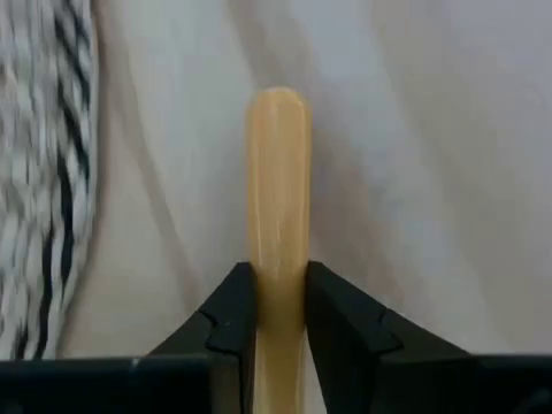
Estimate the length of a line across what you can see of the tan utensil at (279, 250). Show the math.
True size ≈ 1.7 cm
Endpoints: (250, 250), (308, 250)
Size in the image = 308 − 250 = 58 px
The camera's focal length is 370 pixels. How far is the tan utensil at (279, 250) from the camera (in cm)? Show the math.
Depth = focal length × true size / size in the image = 370 × 1.7 / 58 = 10.8 cm
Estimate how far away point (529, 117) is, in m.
0.129
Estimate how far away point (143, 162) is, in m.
0.125
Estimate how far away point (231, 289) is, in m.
0.086
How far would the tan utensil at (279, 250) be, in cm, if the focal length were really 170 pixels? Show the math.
Depth = focal length × true size / size in the image = 170 × 1.7 / 58 = 5.0 cm
